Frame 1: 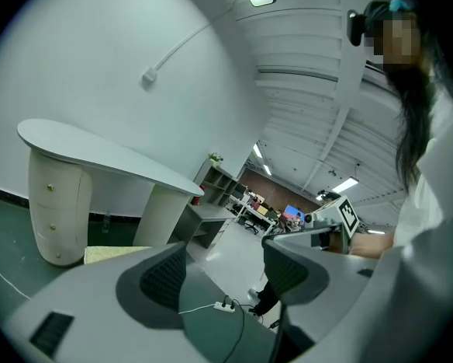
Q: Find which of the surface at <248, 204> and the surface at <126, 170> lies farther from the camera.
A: It would be the surface at <248, 204>.
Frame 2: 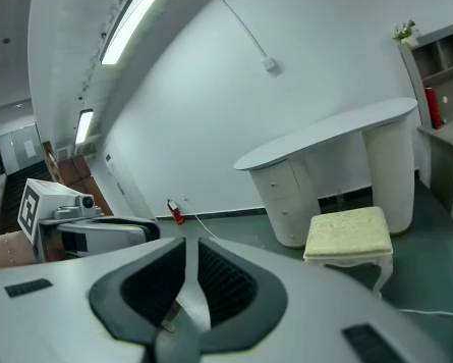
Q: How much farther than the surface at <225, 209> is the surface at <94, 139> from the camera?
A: Estimated 58.6 cm.
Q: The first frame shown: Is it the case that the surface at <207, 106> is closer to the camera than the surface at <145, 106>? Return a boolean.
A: false
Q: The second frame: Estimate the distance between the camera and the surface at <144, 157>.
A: Depth: 203.5 cm.
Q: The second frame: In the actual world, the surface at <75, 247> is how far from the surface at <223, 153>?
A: roughly 146.1 cm
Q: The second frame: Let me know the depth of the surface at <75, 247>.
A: The surface at <75, 247> sits about 11.0 cm away.
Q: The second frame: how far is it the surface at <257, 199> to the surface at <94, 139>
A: Somewhere around 334.6 cm.
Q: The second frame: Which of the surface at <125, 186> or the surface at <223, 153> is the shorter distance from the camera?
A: The closer one is the surface at <223, 153>.
